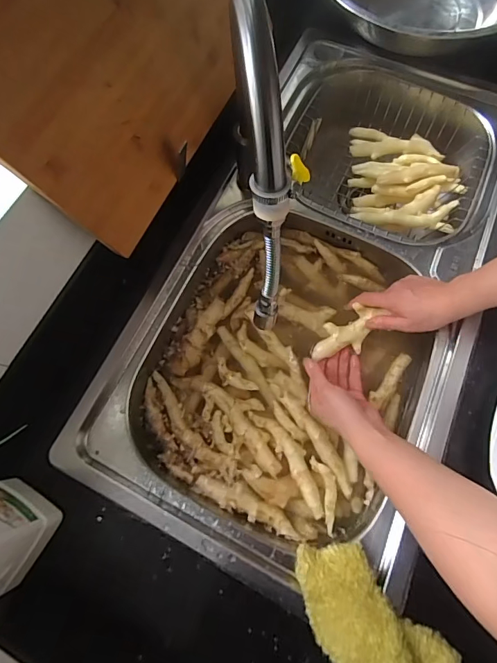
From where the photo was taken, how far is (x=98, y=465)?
556mm

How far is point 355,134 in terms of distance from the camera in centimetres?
71.2

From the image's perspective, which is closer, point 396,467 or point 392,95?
point 396,467

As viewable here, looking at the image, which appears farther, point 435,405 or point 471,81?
point 471,81

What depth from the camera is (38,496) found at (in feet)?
1.754

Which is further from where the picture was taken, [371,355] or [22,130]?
[371,355]

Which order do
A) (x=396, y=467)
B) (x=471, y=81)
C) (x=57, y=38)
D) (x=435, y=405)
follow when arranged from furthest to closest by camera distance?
(x=471, y=81) → (x=435, y=405) → (x=396, y=467) → (x=57, y=38)

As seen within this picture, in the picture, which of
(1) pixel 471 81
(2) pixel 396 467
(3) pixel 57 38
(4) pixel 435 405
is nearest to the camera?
(3) pixel 57 38

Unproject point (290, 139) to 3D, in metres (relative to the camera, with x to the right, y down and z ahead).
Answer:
(0.069, -0.322, 0.635)

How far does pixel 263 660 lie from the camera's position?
1.710 feet

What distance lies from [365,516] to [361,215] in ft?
1.354

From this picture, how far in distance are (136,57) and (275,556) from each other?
549 millimetres

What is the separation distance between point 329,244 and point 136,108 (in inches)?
13.76

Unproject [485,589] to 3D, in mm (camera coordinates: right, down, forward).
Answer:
(182, 184, 371)

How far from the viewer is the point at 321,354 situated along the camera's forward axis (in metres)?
0.600

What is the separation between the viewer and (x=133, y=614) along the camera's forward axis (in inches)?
21.52

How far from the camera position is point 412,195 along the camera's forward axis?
64.7 cm

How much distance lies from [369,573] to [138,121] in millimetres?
527

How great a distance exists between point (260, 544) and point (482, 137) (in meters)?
0.652

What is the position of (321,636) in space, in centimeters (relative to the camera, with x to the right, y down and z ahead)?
(7.4, 27.7, 49.0)

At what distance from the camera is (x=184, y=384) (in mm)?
624

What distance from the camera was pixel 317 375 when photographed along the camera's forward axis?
0.566 meters

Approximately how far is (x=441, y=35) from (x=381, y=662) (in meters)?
0.726
